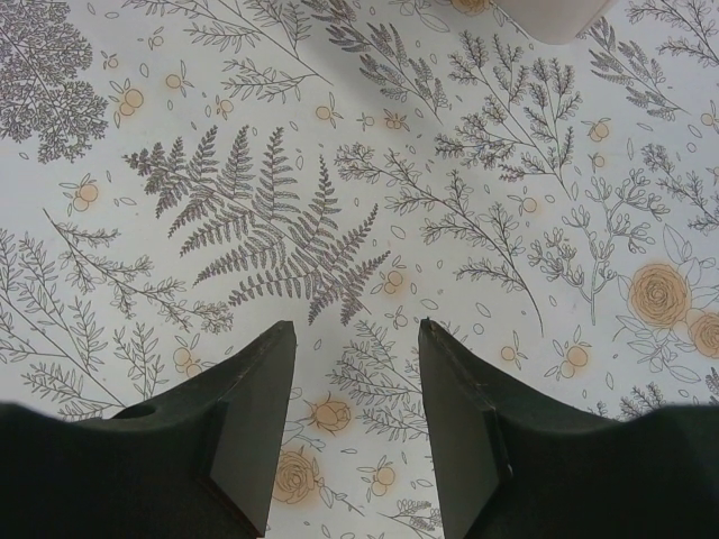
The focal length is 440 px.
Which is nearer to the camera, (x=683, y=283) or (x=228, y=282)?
(x=228, y=282)

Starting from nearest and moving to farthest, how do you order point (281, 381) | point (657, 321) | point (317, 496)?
point (281, 381)
point (317, 496)
point (657, 321)

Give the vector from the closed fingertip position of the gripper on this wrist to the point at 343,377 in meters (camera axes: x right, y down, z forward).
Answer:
(-0.008, 0.038, 0.096)

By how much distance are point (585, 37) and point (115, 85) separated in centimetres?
29.0

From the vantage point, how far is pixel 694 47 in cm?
28.5

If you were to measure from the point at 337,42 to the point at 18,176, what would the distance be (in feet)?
0.645

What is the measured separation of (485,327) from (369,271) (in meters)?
0.075

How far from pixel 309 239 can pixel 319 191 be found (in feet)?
0.094

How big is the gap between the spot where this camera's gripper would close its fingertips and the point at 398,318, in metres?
0.104

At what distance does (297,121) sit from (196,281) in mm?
108

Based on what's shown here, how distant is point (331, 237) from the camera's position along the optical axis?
252mm

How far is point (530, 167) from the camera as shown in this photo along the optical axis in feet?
0.876

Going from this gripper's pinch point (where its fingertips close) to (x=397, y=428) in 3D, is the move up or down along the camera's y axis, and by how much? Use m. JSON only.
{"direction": "down", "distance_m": 0.066}

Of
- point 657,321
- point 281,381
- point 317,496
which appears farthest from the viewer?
point 657,321

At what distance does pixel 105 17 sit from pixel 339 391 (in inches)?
10.03

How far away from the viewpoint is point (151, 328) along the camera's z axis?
0.783 feet

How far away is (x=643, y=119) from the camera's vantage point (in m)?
0.277

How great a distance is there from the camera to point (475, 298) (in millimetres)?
256

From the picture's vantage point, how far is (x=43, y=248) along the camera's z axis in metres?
0.238

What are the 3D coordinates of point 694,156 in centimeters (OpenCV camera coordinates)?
(21.3, -7.5, 27.7)

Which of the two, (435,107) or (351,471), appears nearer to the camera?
(351,471)

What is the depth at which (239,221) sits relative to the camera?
249 mm

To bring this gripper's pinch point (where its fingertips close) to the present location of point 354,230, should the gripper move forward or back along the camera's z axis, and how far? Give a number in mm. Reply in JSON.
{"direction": "forward", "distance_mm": 105}

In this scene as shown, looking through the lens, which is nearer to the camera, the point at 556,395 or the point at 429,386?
the point at 429,386

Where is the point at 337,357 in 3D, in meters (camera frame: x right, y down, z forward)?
(-0.012, 0.046, 0.246)

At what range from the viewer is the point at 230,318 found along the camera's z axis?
0.243 metres

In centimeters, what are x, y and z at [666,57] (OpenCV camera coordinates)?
(19.9, -14.0, 28.3)
